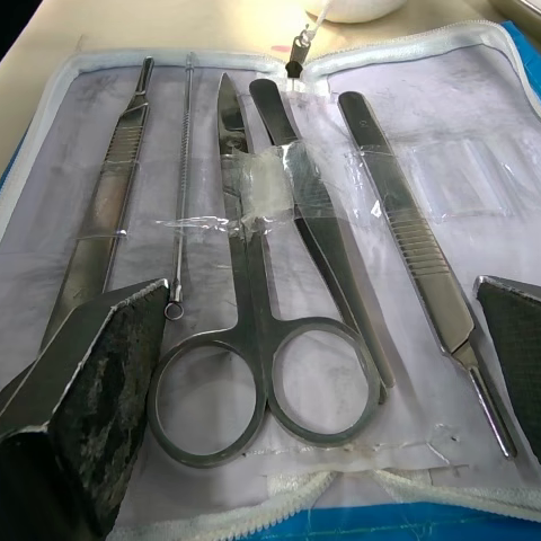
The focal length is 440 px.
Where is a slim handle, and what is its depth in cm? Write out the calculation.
Location: (489, 406)
Edge pixels: (472, 368), (512, 457)
Apparent size = sqrt((512 - 472)**2 + (457 - 368)**2) = 98 px
True size ~ 1.8 cm
Distance = focal length * true size / apparent size = 440 * 1.8 / 98 = 8.1 cm
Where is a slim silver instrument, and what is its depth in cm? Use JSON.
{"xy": [440, 292], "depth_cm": 10.1}
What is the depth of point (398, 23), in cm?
20.2
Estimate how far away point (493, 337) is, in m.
0.090
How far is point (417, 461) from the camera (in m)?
0.080
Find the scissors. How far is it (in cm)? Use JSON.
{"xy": [259, 335], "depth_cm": 9.7}
